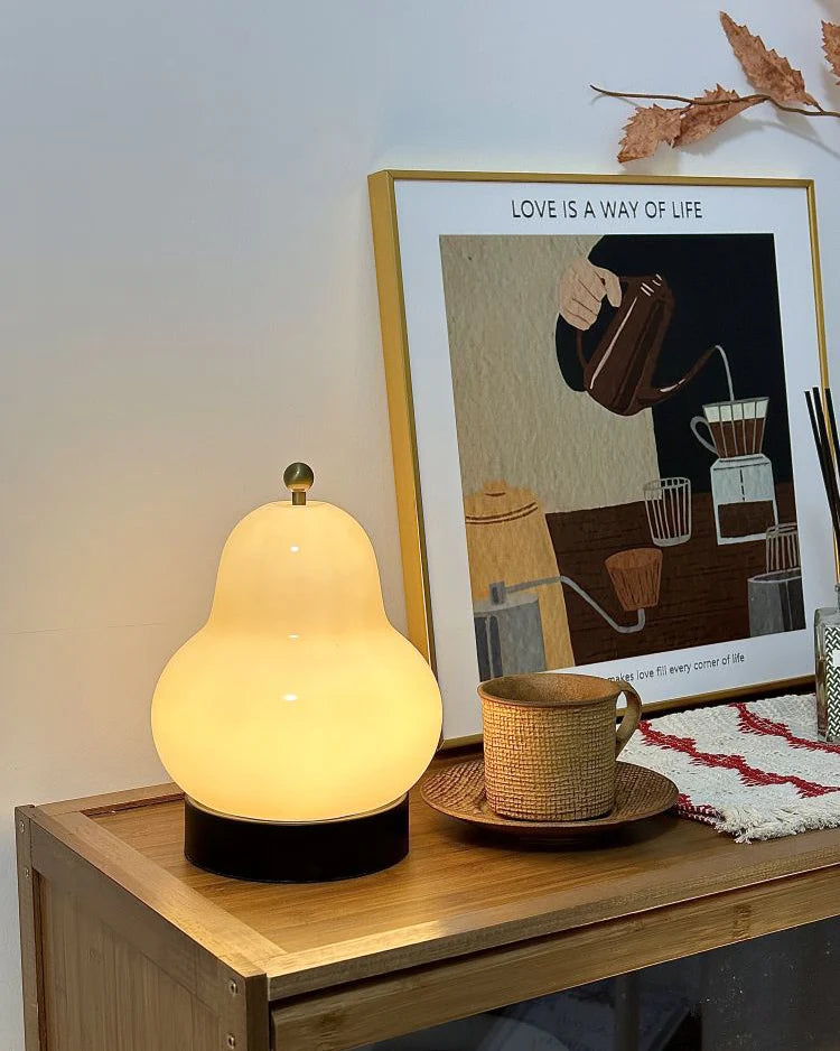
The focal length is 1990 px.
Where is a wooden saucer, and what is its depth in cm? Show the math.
Pixel: (476, 809)
Endpoints: (422, 796), (673, 805)
Apparent size = sqrt((673 - 422)**2 + (805 - 796)**2) = 251 px
Real size ~ 15.0 cm
Distance from the camera = focal length * real size / apparent size = 1990 * 15.0 / 251 = 118.9 cm
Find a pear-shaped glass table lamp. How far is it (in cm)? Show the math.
Pixel: (296, 706)
Endpoints: (292, 881), (299, 464)
Apparent size = sqrt((299 - 292)**2 + (881 - 464)**2) = 417 px
Real size ~ 23.4 cm
Distance from the camera = focal length * real size / apparent size = 1990 * 23.4 / 417 = 111.7 cm
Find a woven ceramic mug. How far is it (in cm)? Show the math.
Pixel: (553, 744)
Endpoints: (495, 810), (610, 680)
Apparent size = sqrt((610 - 495)**2 + (810 - 680)**2) = 174 px
Real size ~ 10.0 cm
Distance from the camera = focal length * real size / apparent size = 1990 * 10.0 / 174 = 114.4 cm
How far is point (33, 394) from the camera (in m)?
1.242
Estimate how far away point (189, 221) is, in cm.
128.7
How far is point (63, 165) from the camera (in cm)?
124.7
